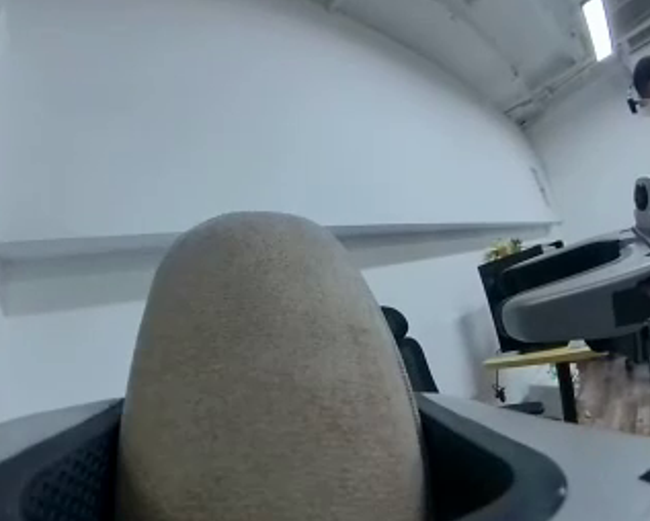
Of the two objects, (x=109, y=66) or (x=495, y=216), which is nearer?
(x=109, y=66)

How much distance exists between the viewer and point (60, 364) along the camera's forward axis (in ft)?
2.000

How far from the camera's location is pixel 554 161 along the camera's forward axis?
14.550 ft

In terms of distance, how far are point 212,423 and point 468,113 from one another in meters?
3.494

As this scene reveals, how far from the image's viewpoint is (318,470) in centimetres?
6.0

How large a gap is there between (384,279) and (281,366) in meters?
1.463

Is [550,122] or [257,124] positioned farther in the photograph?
[550,122]

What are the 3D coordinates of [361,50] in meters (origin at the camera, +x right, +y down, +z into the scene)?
(0.291, -1.431, 1.882)

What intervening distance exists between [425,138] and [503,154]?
1.747 meters

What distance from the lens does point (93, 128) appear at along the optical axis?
68.1cm

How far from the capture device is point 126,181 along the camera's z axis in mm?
710

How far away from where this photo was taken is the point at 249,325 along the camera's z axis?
2.77 inches

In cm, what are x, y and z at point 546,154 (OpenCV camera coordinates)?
(370.1, -168.1, 453.5)

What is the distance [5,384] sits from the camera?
46.6 centimetres

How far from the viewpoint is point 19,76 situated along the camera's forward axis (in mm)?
556

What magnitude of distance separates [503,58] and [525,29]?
0.446m

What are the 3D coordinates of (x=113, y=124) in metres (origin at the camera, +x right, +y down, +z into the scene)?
(-0.606, -0.402, 0.725)

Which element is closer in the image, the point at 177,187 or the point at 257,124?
the point at 177,187

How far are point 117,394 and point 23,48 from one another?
1.123 metres

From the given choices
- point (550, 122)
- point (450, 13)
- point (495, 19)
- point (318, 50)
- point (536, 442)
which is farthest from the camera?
point (550, 122)

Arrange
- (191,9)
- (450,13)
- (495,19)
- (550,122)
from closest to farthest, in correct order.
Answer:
(191,9) → (450,13) → (495,19) → (550,122)

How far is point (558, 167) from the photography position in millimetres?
4393

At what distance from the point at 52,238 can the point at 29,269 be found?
18.5 cm
